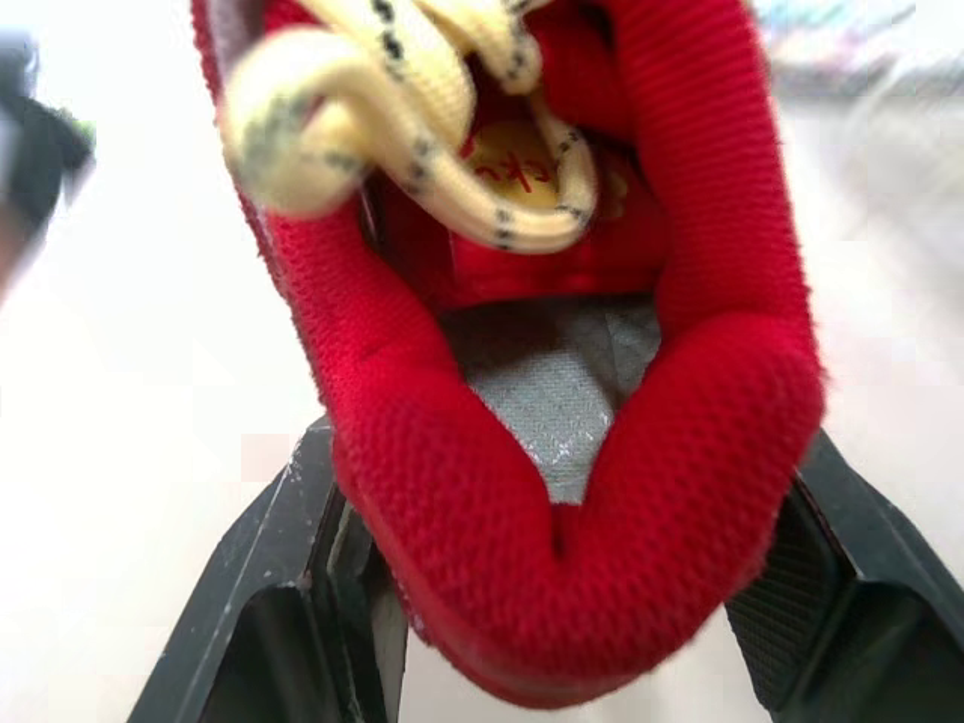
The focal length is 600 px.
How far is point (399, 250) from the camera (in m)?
0.067
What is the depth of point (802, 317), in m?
0.060
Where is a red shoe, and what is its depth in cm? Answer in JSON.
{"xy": [550, 601], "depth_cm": 5.3}
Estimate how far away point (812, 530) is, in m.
0.063
